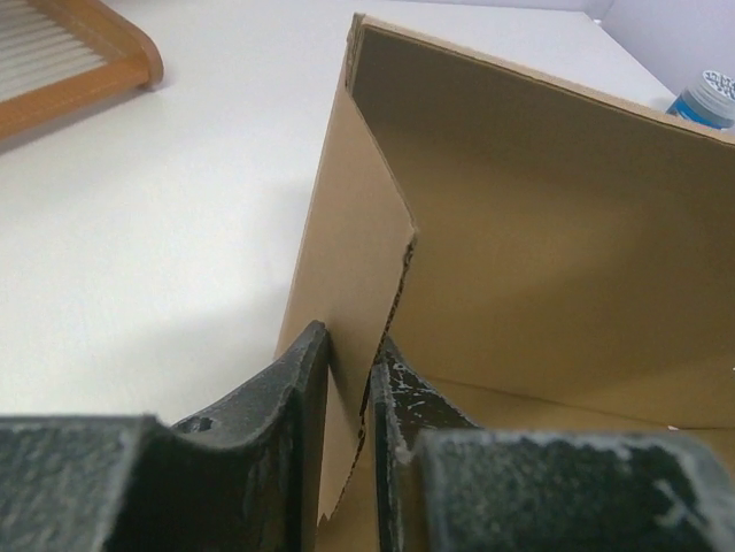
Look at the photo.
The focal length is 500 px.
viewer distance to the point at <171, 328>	26.9 centimeters.
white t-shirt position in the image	Not in frame.
